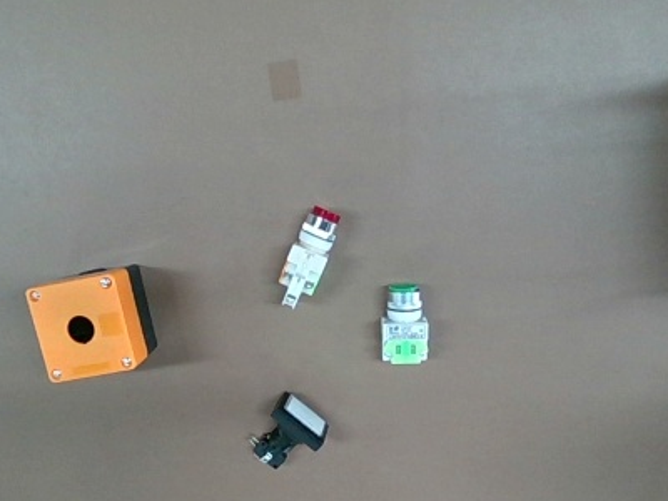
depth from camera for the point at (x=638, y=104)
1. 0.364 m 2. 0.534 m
2
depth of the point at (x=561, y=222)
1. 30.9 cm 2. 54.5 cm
2
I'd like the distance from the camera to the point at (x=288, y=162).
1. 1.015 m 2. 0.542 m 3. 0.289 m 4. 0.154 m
2
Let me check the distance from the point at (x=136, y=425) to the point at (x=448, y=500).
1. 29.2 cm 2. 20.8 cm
1
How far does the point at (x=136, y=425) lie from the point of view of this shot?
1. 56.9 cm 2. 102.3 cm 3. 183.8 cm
1
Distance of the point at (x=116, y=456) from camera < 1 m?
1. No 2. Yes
2
